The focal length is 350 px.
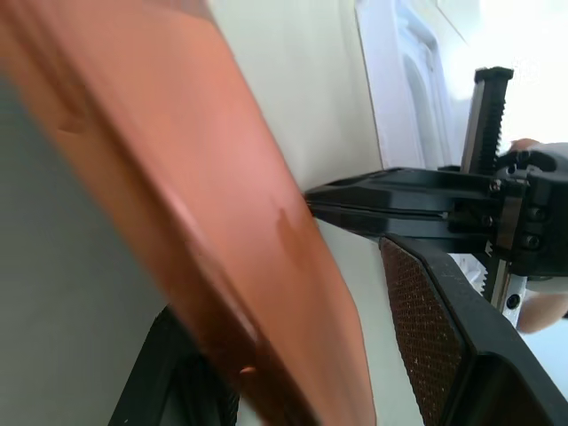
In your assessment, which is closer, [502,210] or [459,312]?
[459,312]

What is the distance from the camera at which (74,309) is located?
70mm

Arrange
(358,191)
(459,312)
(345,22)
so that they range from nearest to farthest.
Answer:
(459,312) < (358,191) < (345,22)

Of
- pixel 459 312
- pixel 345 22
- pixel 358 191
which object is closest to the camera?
pixel 459 312

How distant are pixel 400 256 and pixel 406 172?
57 mm

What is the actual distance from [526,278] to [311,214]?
8.8 centimetres

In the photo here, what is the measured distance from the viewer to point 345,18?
0.190 meters

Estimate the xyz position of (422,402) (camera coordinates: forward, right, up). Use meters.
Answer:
(0.069, 0.027, -0.037)

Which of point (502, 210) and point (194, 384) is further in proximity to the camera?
point (502, 210)

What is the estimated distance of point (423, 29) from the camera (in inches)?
10.84

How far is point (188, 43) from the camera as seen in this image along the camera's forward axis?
3.67 inches

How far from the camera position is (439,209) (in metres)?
0.136

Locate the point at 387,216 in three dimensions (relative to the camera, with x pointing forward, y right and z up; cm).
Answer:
(12.9, 3.8, -0.1)

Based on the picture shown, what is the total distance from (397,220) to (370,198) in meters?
0.013

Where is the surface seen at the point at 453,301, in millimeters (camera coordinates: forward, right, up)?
(63, 30, -16)

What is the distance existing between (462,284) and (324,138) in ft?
0.336

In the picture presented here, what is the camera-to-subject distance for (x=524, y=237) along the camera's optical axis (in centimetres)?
12.9

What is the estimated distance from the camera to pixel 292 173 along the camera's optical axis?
13.3 cm

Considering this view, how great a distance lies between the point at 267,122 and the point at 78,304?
8.4 cm

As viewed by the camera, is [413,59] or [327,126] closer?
[327,126]

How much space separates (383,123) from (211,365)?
181 mm

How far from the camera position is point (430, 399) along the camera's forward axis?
0.065 meters

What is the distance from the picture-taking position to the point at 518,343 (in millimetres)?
58
